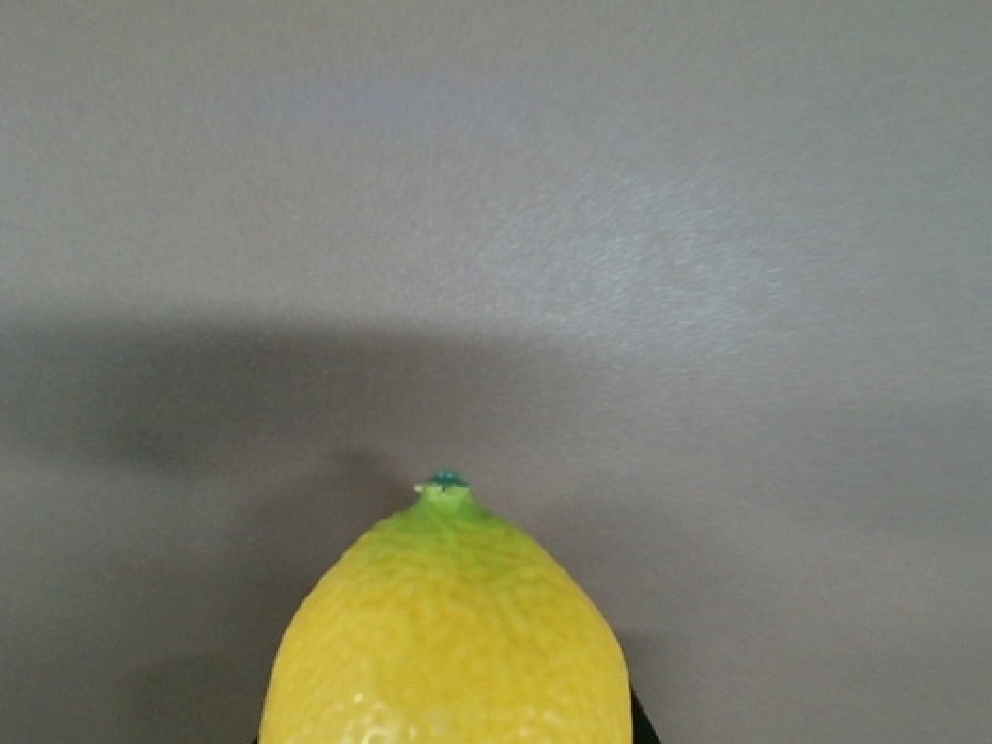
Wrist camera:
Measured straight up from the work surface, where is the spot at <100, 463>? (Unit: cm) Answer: 0.0
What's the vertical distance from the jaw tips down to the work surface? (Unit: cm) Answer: 1.7
